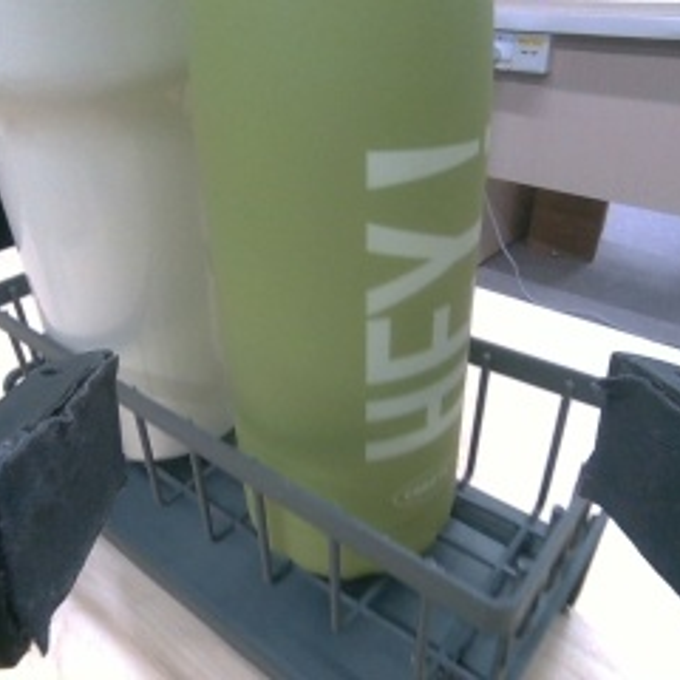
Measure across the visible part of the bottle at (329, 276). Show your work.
Physical size ≈ 6.3 cm
Opposite edges: (213, 276), (471, 276)
Apparent size = 471 − 213 = 258 px
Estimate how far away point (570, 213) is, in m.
1.97
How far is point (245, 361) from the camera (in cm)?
16.0
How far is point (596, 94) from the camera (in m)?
1.41
